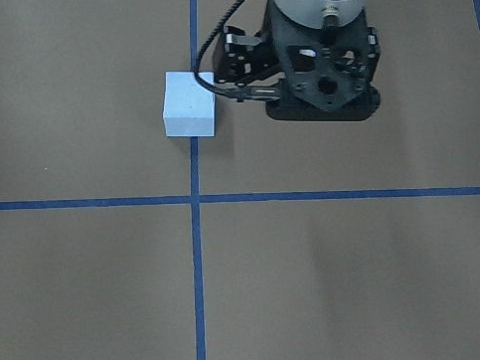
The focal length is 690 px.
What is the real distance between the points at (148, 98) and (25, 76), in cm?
16.4
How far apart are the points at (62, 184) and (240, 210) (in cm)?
21.9
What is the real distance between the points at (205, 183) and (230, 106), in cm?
10.9
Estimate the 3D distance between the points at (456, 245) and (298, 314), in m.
0.210
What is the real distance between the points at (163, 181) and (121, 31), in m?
0.222
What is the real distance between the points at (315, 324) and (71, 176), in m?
0.341
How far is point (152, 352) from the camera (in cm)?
76.2
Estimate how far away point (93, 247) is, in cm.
81.0
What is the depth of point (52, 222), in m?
0.813
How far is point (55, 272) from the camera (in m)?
0.789
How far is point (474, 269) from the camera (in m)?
0.814
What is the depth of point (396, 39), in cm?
94.1
